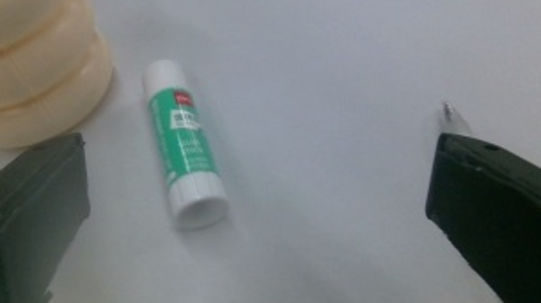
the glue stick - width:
2.1 cm
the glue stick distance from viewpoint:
16.7 cm
